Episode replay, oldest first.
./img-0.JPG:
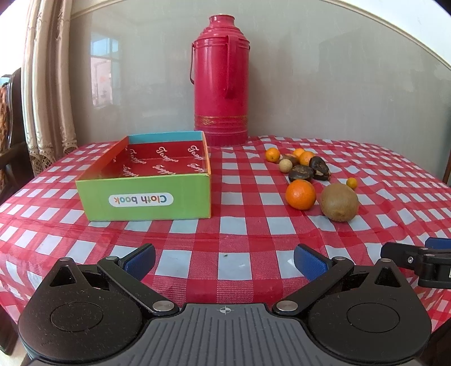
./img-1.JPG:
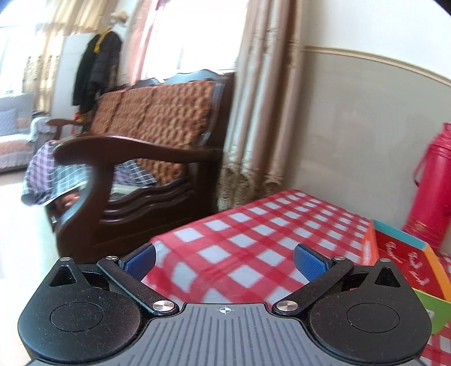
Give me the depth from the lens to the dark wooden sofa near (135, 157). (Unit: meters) about 0.49 meters
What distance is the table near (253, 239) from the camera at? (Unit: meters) about 0.33 meters
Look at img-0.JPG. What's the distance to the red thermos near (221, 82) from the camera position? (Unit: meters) about 0.43 meters
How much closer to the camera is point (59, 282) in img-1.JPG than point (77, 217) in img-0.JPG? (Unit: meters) 0.17 meters
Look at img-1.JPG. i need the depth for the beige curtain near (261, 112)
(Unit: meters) about 0.60 meters
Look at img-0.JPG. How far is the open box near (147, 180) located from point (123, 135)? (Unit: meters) about 0.53 meters
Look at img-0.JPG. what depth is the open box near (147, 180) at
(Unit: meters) about 0.21 meters
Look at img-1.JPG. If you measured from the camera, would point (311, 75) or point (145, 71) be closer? point (311, 75)
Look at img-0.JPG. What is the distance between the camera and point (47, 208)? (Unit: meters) about 0.25 meters
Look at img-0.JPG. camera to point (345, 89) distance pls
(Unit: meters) about 0.57 meters
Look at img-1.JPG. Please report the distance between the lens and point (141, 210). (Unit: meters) about 0.61 meters
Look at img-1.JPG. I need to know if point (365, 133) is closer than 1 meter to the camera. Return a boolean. true
